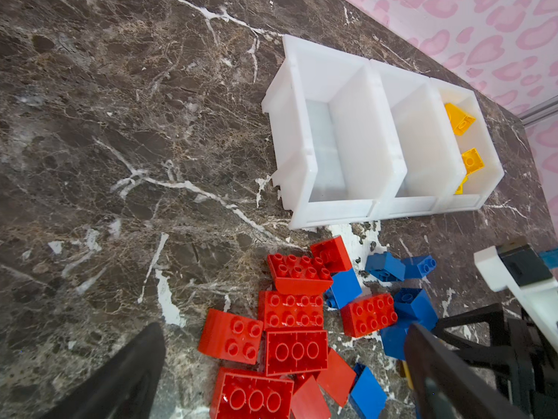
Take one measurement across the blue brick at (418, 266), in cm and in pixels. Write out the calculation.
True span ≈ 3.8 cm
Edge pixels: (405, 269), (436, 264)
Span in the image = √((436 - 405)² + (269 - 264)²) = 31 px
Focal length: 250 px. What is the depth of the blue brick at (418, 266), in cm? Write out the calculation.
Depth = focal length · true span / span in the image = 250 · 3.8 / 31 = 30.6 cm
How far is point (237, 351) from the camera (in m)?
0.206
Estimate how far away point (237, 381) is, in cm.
20.6
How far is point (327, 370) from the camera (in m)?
0.243
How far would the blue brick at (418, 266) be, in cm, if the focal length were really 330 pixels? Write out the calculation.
Depth = focal length · true span / span in the image = 330 · 3.8 / 31 = 40.5 cm
